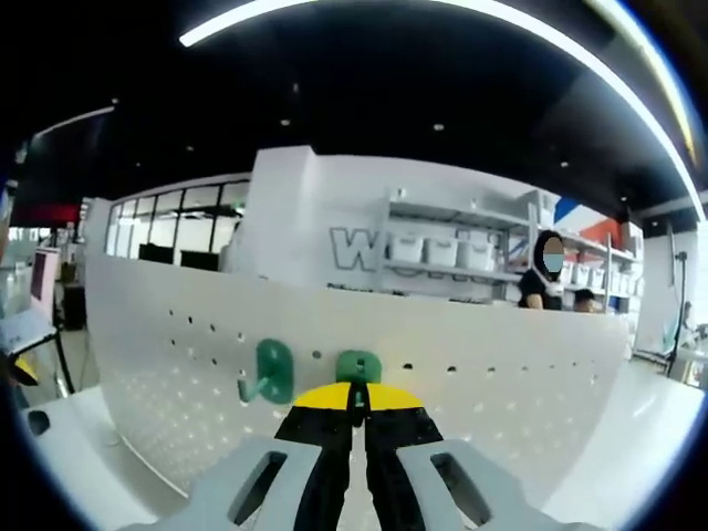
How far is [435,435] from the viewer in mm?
60

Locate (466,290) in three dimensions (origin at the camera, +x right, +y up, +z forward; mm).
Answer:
(1198, -186, 2396)

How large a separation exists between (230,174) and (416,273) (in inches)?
126.47

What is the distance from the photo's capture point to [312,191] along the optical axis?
2.624m

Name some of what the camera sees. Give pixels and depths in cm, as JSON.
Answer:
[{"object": "green hook", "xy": [360, 370], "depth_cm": 12.0}, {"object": "white pegboard", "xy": [498, 408], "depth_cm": 11.3}]

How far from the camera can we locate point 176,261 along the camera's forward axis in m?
3.269

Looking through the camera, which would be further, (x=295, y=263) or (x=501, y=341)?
(x=295, y=263)

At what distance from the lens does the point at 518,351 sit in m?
0.112

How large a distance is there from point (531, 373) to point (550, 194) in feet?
11.955

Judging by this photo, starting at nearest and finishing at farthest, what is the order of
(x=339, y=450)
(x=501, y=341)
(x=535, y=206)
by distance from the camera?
1. (x=339, y=450)
2. (x=501, y=341)
3. (x=535, y=206)

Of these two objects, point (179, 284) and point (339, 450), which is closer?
point (339, 450)

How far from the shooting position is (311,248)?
8.627ft

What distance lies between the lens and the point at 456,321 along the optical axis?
4.62 inches

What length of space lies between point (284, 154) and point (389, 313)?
113.89 inches

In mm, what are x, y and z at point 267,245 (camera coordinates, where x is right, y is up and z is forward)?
(-997, 314, 2440)

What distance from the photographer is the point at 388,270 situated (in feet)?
8.190

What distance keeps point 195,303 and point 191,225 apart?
432.6 centimetres

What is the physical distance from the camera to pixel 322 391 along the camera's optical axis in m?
0.096
